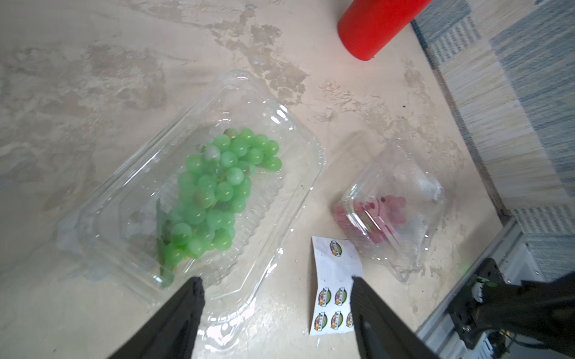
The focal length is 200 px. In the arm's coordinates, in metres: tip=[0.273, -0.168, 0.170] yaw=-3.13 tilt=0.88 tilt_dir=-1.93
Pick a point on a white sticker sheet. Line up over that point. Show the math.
White sticker sheet: at (334, 273)
Going straight down, the gripper lands at: (224, 264)
Error right in the picture ≈ 0.150 m
Error up in the picture ≈ -0.016 m
Picture right, in the arm's axes = (cos(yaw), sin(yaw)) = (cos(-3.13), sin(-3.13)) = (-1.000, -0.012)
Picture up, in the arm's axes = (-sin(yaw), cos(yaw)) = (0.012, -1.000)
Move = error right × picture right + error up × picture up = 0.150 × (-1.000, -0.012) + (-0.016) × (0.012, -1.000) = (-0.150, 0.014) m
New position = tip + move = (0.273, -0.168) + (-0.150, 0.014) = (0.123, -0.154) m
Length of the move = √((-0.150)² + 0.014²) = 0.151 m
Lined up already (within 0.02 m)? 0.151 ≥ 0.02, so no
